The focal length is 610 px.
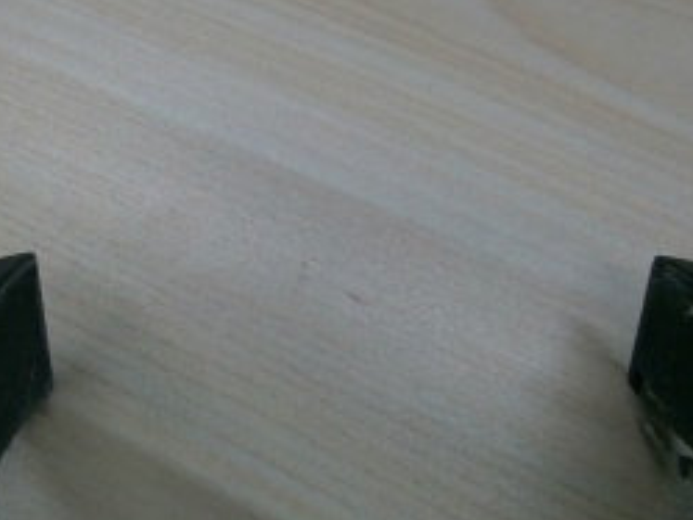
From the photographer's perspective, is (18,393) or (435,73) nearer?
(18,393)

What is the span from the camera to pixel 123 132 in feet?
0.381

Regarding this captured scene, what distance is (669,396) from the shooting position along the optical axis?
3.31 inches

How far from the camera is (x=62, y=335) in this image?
98 mm

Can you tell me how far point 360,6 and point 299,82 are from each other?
0.026m

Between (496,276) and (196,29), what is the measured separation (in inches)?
3.25

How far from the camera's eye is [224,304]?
0.338 feet

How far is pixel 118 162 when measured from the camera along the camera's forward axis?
113 millimetres

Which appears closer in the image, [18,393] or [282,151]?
[18,393]

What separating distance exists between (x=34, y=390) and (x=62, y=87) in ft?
0.216

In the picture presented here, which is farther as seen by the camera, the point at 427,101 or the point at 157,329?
the point at 427,101

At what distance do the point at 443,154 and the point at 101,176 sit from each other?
0.066 meters

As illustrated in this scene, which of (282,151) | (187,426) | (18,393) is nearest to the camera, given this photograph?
(18,393)

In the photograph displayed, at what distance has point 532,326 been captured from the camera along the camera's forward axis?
10.7cm

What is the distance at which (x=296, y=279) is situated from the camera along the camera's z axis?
4.18 inches

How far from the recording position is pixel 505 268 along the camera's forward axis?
0.364 feet

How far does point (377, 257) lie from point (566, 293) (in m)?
0.033

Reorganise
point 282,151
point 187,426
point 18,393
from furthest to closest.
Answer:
point 282,151 → point 187,426 → point 18,393

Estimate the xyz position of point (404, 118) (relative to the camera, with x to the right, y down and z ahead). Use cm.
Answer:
(1.2, -2.9, 12.3)

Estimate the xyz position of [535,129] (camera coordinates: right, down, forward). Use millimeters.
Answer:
(38, -26, 125)

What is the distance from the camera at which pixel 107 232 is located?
0.106 metres

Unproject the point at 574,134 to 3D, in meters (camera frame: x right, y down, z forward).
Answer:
(0.045, -0.025, 0.125)

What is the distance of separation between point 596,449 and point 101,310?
0.083m
